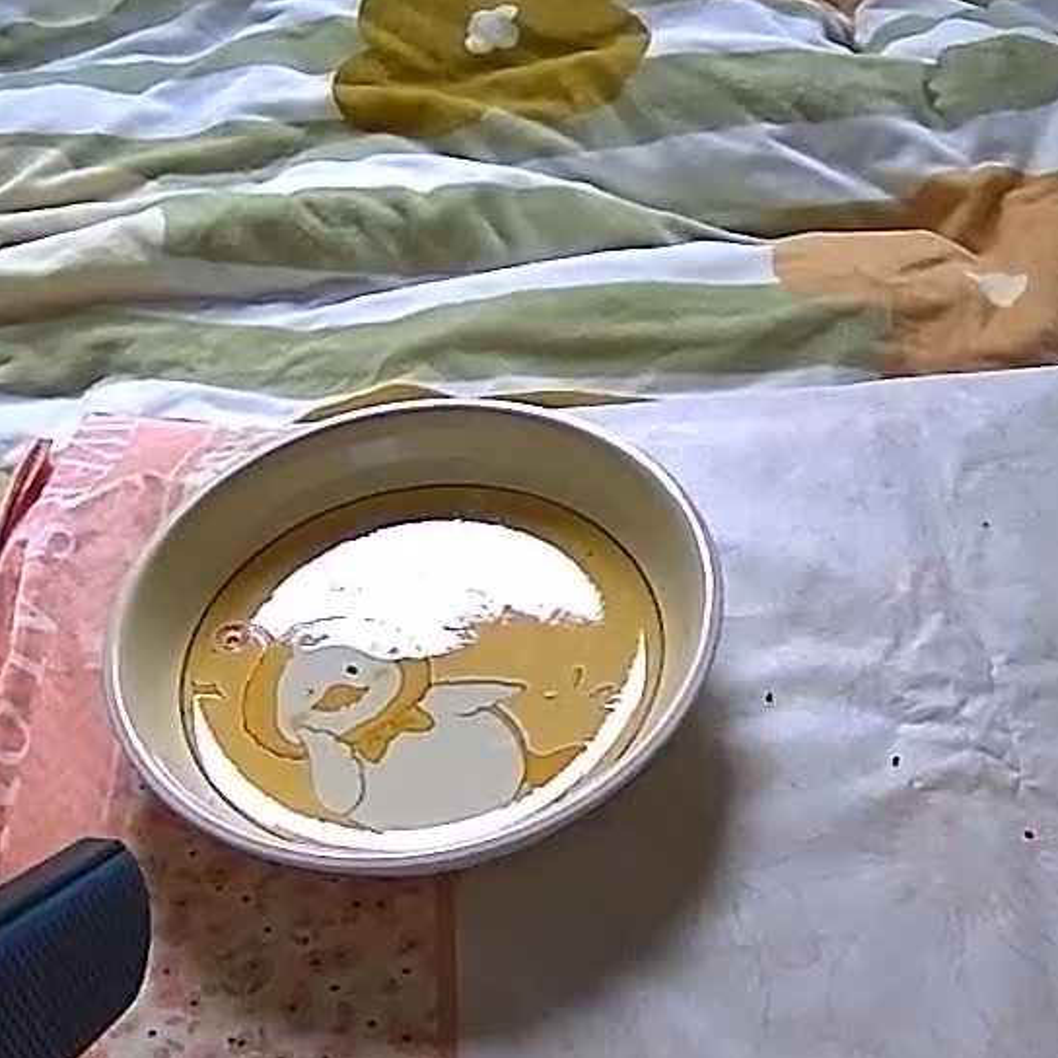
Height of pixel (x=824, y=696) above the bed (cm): 0.0
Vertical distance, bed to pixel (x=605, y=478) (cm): 2.5
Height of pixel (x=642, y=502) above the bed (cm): 2.7
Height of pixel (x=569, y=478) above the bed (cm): 2.0
